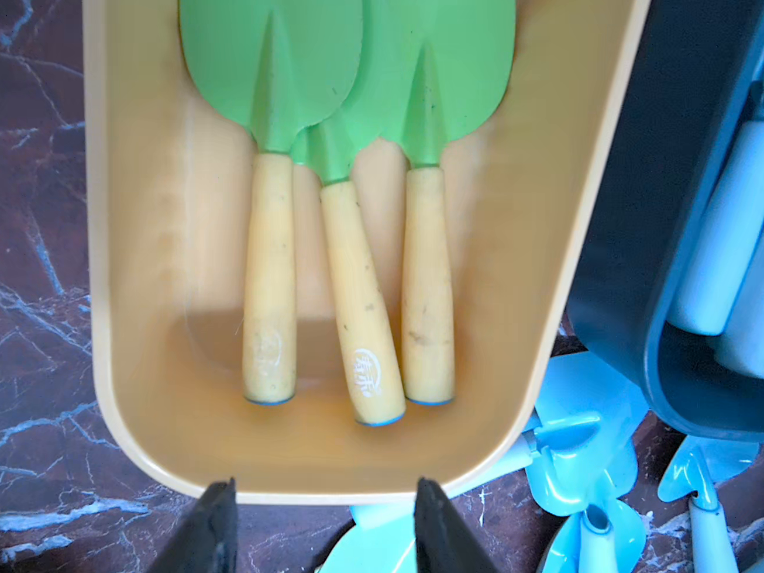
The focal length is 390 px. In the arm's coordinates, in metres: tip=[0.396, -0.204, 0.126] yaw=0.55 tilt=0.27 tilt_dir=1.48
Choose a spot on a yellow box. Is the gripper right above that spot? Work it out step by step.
Yellow box: pixel (153, 446)
Where the gripper would land: (294, 354)
Error right in the image ≈ -0.055 m
Error up in the image ≈ -0.018 m
Image right, in the arm's axes = (cos(yaw), sin(yaw)) = (cos(0.55), sin(0.55)) = (0.853, 0.523)
Image up, in the arm's axes = (-sin(yaw), cos(yaw)) = (-0.523, 0.853)
Move = error right × image right + error up × image up = -0.055 × (0.853, 0.523) + (-0.018) × (-0.523, 0.853) = (-0.038, -0.044) m
Goal = tip + move = (0.396, -0.204) + (-0.038, -0.044) = (0.358, -0.248) m
Length of the move = √((-0.038)² + (-0.044)²) = 0.058 m
Lined up (within 0.02 m)? 0.058 ≥ 0.02, so no
